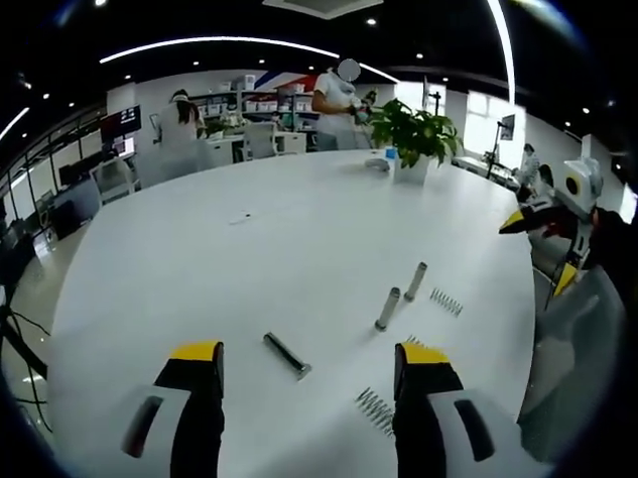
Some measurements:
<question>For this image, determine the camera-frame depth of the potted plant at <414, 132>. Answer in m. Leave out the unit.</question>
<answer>0.637</answer>
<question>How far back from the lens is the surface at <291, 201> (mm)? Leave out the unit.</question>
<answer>529</answer>
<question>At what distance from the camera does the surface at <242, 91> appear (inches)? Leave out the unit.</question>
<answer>155.3</answer>
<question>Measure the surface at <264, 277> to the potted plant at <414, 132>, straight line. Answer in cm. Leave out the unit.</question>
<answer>69.6</answer>
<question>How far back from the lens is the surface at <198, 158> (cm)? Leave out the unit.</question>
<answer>96.4</answer>
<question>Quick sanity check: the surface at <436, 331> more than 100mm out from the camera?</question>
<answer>Yes</answer>
